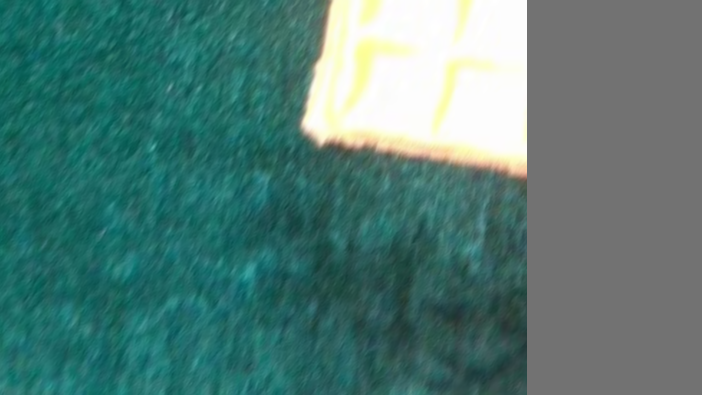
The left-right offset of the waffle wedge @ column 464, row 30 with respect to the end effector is 1.8 inches right.
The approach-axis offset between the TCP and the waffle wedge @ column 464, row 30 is 4.3 inches.
